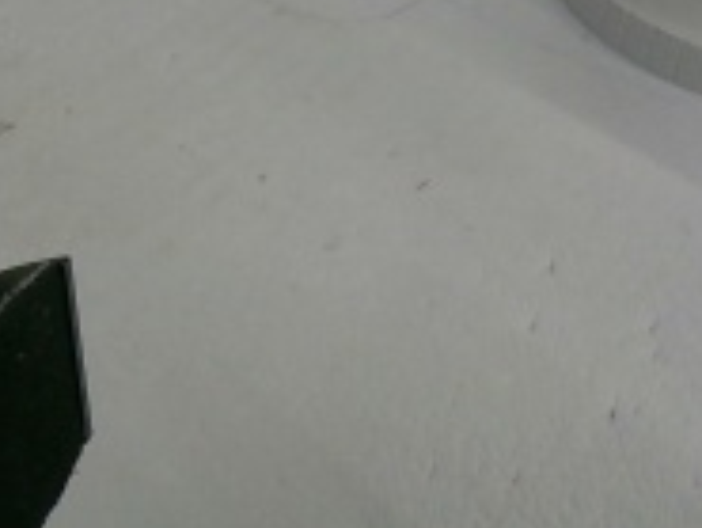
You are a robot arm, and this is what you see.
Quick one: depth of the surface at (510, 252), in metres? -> 0.208 metres or so.
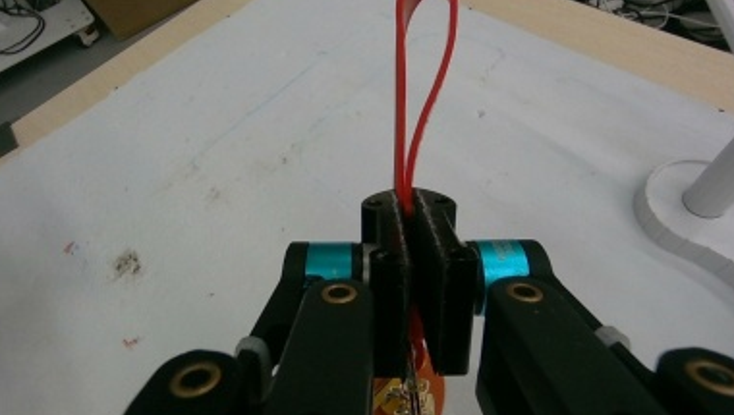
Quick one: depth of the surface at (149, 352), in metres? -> 0.241 metres or so.
